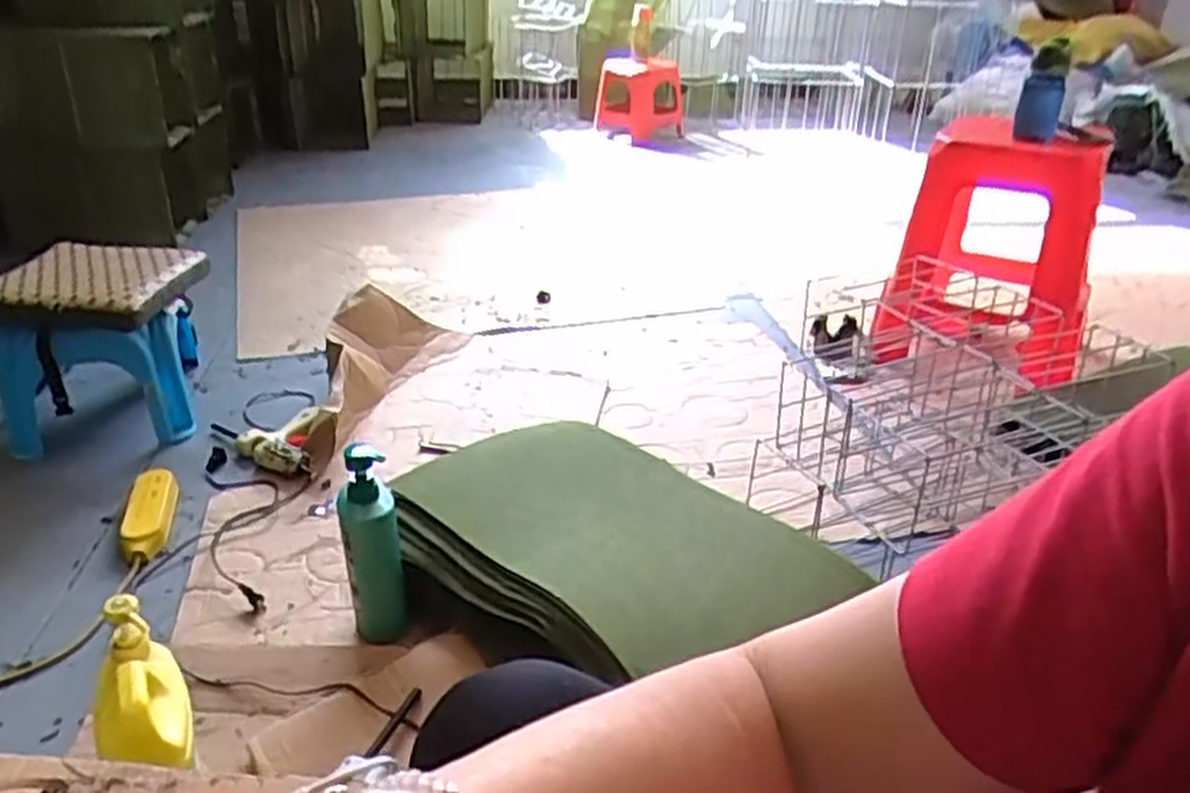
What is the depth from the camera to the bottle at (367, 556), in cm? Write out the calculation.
Edges: (355, 443), (388, 643)
Real size across the view ≈ 24.2 cm
Size in the image = √((388 - 355)² + (643 - 443)²) = 203 px
Focal length ≈ 900 px
Distance = focal length × real size / size in the image = 900 × 24.2 / 203 = 107.3 cm
